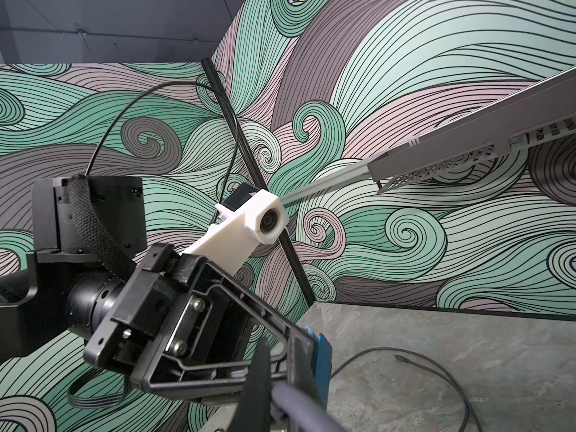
Q: For point [502, 293] and point [524, 396], how much farther from the camera is the first?
(A) 0.163 meters (B) 0.269 meters (C) 0.443 meters (D) 0.099 meters
A: A
Q: For point [272, 134] and point [441, 19], how much farther from the camera is the first?
(A) 0.600 meters (B) 0.191 meters (C) 0.338 meters (D) 1.063 meters
A: C
Q: For point [145, 97] and point [138, 376], how much farther from the camera is the first?
(A) 0.596 meters (B) 0.419 meters
A: A
Q: If I drew a straight line from point [524, 396] to point [138, 376], how long would it be?
(A) 0.999 meters (B) 0.552 meters
A: B
Q: What depth would a depth sensor at the camera report for point [133, 151]?
(A) 0.232 meters (B) 0.466 meters (C) 0.660 meters (D) 0.328 meters
A: C
